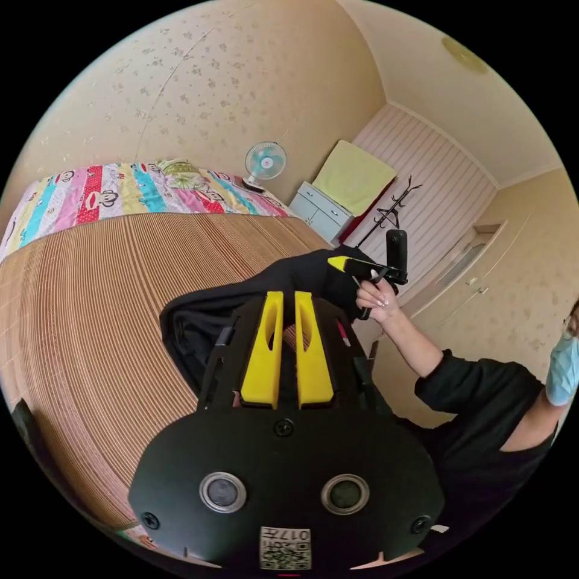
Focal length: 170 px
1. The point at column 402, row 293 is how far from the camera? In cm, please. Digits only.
291
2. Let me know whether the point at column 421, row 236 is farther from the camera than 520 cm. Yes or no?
No.
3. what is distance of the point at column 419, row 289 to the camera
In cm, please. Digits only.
266
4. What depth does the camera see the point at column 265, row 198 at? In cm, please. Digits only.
157
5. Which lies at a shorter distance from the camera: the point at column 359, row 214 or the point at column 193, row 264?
point at column 193, row 264
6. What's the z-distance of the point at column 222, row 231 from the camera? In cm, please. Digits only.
82
